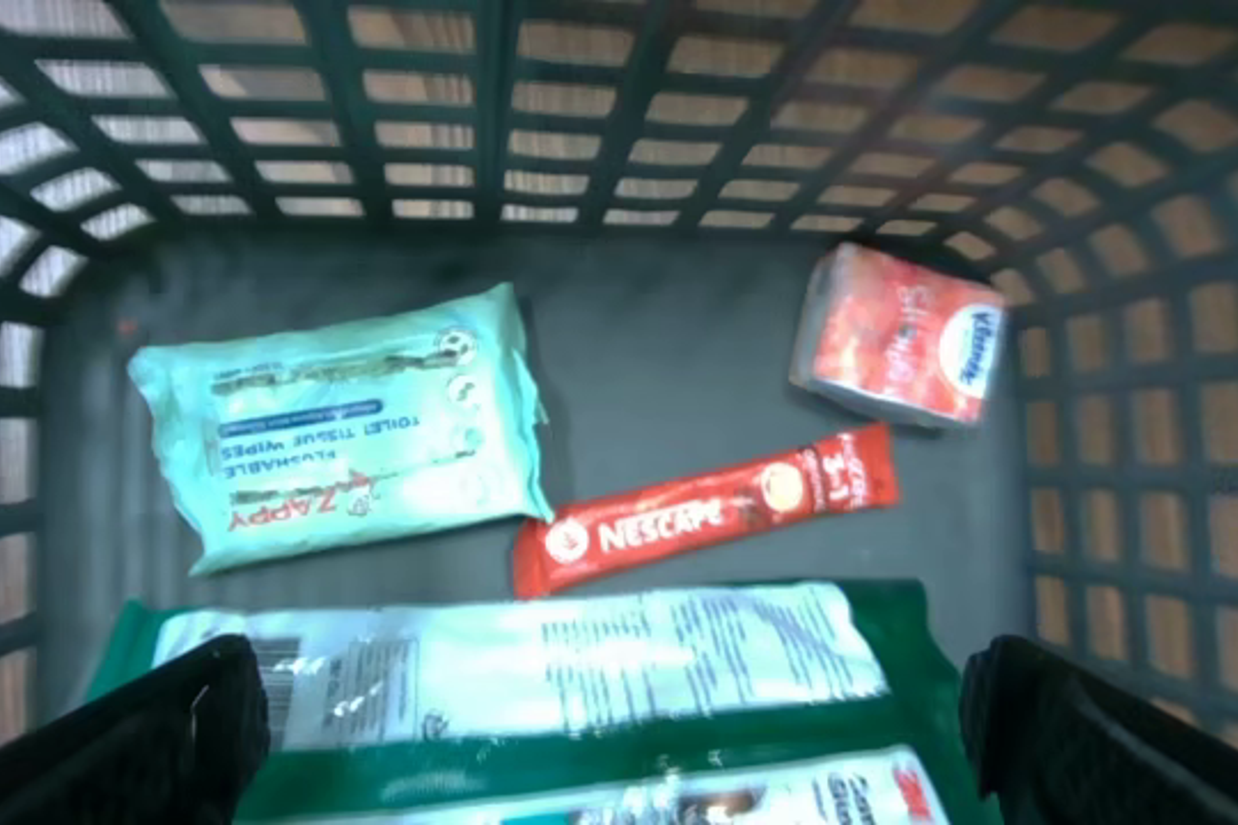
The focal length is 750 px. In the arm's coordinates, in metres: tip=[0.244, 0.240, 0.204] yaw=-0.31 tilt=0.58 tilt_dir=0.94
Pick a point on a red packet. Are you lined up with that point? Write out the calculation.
Red packet: at (610, 535)
Spot straight below the gripper: (524, 550)
Offset right in the image ≈ 0.031 m
Offset up in the image ≈ 0.006 m
Image right, in the arm's axes = (cos(yaw), sin(yaw)) = (cos(-0.31), sin(-0.31)) = (0.952, -0.305)
Image up, in the arm's axes = (-sin(yaw), cos(yaw)) = (0.305, 0.952)
Move = offset right × image right + offset up × image up = 0.031 × (0.952, -0.305) + 0.006 × (0.305, 0.952) = (0.031, -0.004) m
New position = tip + move = (0.244, 0.240) + (0.031, -0.004) = (0.275, 0.236) m
Distance to move = √(0.031² + (-0.004)²) = 0.031 m
Lined up (within 0.02 m)? 0.031 ≥ 0.02, so no
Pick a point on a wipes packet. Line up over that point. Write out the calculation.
Wipes packet: at (345, 434)
Spot straight below the gripper: (524, 550)
Offset right in the image ≈ -0.060 m
Offset up in the image ≈ 0.040 m
Image right, in the arm's axes = (cos(yaw), sin(yaw)) = (cos(-0.31), sin(-0.31)) = (0.952, -0.305)
Image up, in the arm's axes = (-sin(yaw), cos(yaw)) = (0.305, 0.952)
Move = offset right × image right + offset up × image up = -0.060 × (0.952, -0.305) + 0.040 × (0.305, 0.952) = (-0.045, 0.056) m
New position = tip + move = (0.244, 0.240) + (-0.045, 0.056) = (0.199, 0.296) m
Distance to move = √((-0.045)² + 0.056²) = 0.072 m
Lined up already (within 0.02 m)? 0.072 ≥ 0.02, so no
